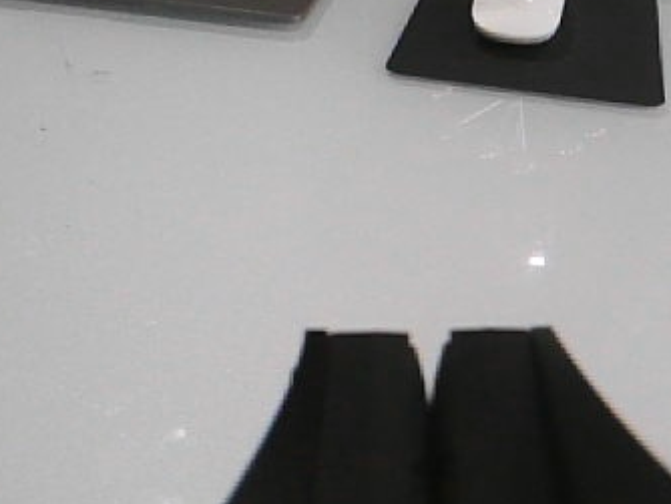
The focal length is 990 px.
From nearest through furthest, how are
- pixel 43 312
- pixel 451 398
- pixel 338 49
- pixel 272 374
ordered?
pixel 451 398
pixel 272 374
pixel 43 312
pixel 338 49

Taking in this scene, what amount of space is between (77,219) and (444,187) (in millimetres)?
168

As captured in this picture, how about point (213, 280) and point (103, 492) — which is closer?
point (103, 492)

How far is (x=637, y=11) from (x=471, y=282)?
0.342 metres

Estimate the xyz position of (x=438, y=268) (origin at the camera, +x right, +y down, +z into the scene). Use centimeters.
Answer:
(4.4, 0.7, 42.0)

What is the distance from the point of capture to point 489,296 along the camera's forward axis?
404 millimetres

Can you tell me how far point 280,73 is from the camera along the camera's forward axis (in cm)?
56.9

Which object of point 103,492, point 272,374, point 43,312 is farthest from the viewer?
point 43,312

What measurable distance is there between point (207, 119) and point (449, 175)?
0.133 metres

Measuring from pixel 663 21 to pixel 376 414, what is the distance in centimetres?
61.6

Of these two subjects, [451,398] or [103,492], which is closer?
[451,398]

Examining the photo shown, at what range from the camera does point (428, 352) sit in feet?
1.241

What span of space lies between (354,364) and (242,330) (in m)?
0.281

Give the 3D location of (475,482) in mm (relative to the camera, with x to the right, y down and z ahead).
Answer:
(13, 21, 92)

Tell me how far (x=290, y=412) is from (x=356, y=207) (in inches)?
14.06

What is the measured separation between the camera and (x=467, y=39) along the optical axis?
2.007ft

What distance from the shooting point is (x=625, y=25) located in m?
0.639

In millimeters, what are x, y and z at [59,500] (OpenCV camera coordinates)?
(-83, 75, 323)

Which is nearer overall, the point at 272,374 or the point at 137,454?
the point at 137,454

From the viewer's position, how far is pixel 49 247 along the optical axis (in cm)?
42.9

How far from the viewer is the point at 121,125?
514 mm

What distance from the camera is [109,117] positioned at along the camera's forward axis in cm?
52.0

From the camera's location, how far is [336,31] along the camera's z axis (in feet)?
2.032
